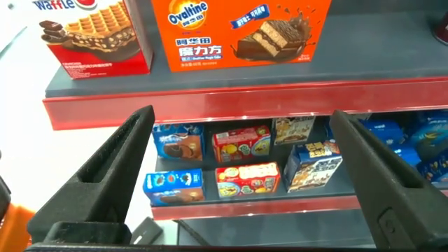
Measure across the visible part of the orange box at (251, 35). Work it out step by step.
Physical size ≈ 17.1 cm
Edge pixels: (161, 35), (319, 35)
Apparent size = 319 - 161 = 158 px
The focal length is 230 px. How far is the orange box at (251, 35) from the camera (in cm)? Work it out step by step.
Depth = focal length * physical size / apparent size = 230 * 17.1 / 158 = 24.9 cm
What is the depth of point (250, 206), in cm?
57.7
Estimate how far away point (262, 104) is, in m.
0.272
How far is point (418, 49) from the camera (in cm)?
28.7
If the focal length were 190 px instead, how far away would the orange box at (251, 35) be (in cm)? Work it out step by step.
Depth = focal length * physical size / apparent size = 190 * 17.1 / 158 = 20.6 cm
